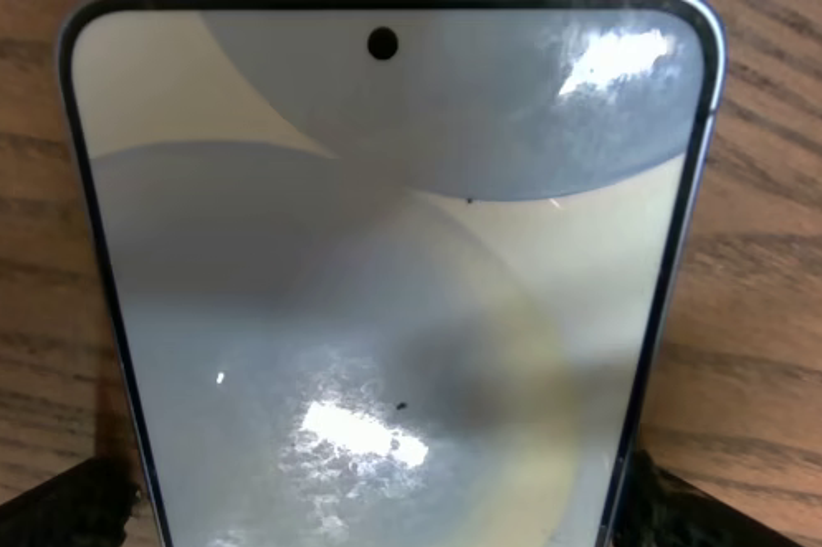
On the wrist camera, does the arm need to shift up or down to be pointed dead at the phone at (x=392, y=174)?
Answer: Up.
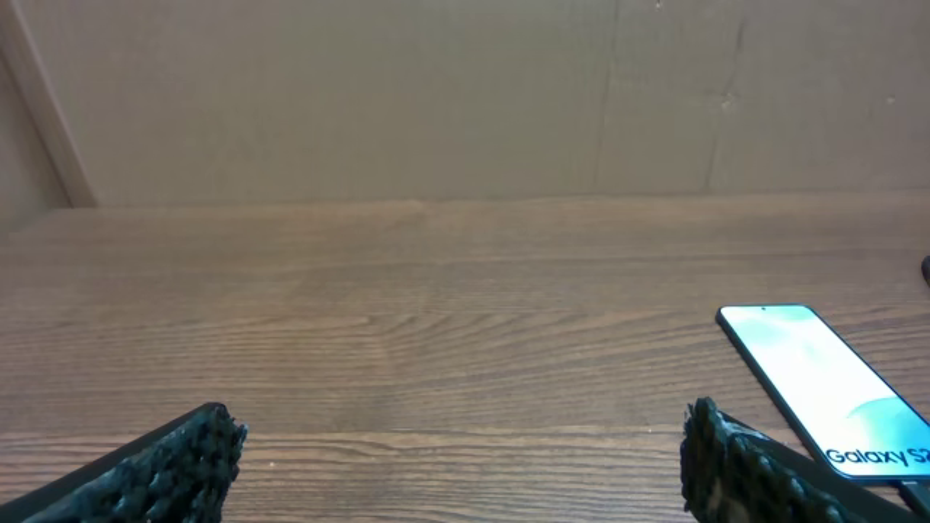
On the wrist camera, does the arm need to shift up or down to be pointed dead at the phone at (x=863, y=430)?
Answer: Down.
